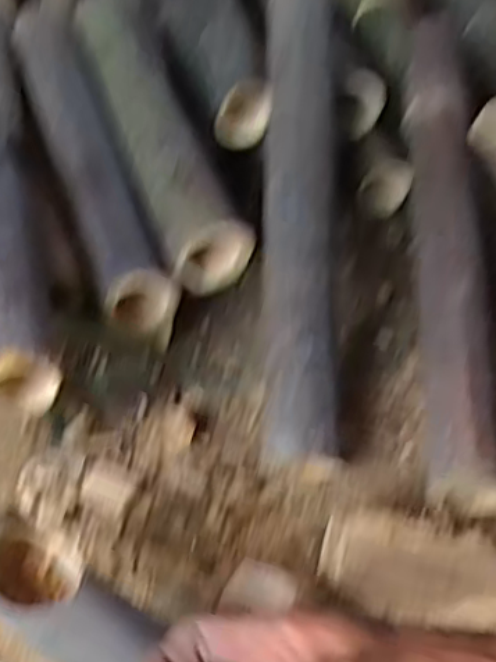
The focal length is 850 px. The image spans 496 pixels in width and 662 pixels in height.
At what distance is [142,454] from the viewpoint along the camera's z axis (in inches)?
30.08

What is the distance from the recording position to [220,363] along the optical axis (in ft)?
2.930

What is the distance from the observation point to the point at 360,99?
3.249ft

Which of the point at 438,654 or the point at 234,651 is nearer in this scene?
the point at 438,654

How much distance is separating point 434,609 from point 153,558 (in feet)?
0.754

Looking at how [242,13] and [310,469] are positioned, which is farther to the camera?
[242,13]

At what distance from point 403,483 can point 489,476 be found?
92 mm

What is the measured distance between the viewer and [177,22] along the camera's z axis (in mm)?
1165

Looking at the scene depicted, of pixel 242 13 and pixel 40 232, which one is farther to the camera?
pixel 242 13

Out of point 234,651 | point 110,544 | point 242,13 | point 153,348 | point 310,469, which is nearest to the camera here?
point 234,651

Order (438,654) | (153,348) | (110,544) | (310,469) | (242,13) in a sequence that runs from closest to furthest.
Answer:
(438,654) < (110,544) < (310,469) < (153,348) < (242,13)

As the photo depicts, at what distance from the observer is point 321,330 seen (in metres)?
0.804

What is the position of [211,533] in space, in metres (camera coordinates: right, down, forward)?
(-0.031, 0.177, 0.732)

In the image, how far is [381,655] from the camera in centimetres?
34.7

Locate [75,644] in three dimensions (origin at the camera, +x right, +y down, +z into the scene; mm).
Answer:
(-111, 203, 530)

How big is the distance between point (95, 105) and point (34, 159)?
0.123 meters

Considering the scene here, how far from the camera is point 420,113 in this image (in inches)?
39.98

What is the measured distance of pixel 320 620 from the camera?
369 mm

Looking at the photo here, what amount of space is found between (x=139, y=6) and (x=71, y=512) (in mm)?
801

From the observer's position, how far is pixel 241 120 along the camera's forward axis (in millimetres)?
962

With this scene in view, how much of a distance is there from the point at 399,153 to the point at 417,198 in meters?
0.055

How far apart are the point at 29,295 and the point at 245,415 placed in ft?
0.826

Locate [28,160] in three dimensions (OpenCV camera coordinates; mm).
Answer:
(-225, -173, 875)
